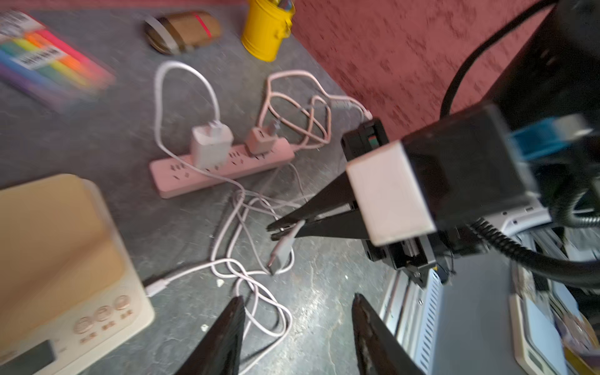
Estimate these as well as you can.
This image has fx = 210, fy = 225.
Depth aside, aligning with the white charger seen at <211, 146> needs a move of 11.1 cm left and 0.8 cm up.
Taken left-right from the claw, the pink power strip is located 16.7 cm left.
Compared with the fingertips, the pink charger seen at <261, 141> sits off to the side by 5.6 cm left.
